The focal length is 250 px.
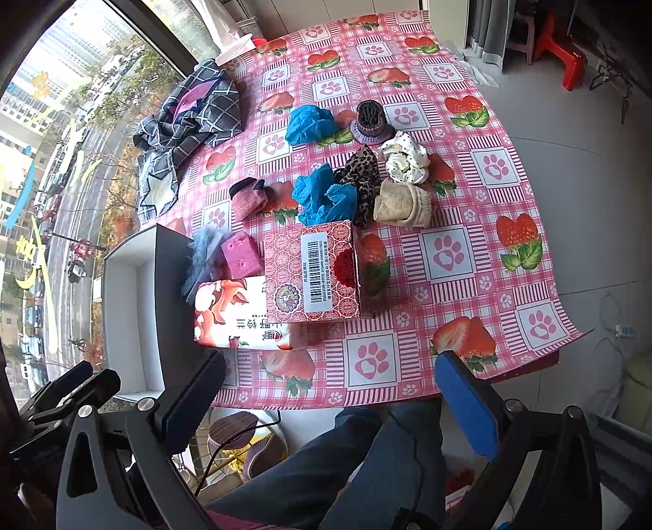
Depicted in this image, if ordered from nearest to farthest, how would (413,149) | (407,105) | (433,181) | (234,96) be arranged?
(413,149) < (433,181) < (407,105) < (234,96)

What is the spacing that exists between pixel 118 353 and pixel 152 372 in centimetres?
8.4

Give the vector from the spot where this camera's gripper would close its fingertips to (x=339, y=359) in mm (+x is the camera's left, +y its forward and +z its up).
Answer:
(-13, 194, -71)

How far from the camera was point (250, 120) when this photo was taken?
0.44 m

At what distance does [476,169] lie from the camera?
31.4 centimetres

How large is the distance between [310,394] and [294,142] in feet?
1.26

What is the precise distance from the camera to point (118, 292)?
1.277ft

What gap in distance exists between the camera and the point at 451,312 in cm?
29.9

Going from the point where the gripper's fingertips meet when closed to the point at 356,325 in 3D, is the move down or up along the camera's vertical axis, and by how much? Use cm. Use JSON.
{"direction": "down", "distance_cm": 2.5}

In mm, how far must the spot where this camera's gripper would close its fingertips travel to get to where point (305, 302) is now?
67

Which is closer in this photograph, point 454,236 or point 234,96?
point 454,236

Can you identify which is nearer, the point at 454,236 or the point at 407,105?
the point at 454,236

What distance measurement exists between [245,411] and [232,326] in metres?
0.70

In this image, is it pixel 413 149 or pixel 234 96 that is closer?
pixel 413 149

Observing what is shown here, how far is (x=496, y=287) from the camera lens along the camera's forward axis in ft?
0.94

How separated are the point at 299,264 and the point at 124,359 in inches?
18.08

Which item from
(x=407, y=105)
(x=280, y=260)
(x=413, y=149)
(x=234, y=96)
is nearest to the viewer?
(x=280, y=260)

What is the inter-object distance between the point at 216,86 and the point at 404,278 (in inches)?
22.90

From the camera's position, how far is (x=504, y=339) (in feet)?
0.85

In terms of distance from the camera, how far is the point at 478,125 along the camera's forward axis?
31.8 cm

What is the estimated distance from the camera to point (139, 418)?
0.181 ft

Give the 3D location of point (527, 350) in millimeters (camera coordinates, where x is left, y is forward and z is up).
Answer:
(-246, 231, -88)

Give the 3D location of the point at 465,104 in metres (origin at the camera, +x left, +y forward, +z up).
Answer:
(-0.250, 0.328, 0.319)

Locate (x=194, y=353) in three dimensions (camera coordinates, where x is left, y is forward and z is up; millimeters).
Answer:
(218, 354, -121)

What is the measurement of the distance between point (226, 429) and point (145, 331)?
44.7cm

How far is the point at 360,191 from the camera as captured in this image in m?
0.32

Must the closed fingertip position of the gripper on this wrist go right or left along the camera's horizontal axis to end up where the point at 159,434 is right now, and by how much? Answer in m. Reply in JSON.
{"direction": "left", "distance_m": 0.057}
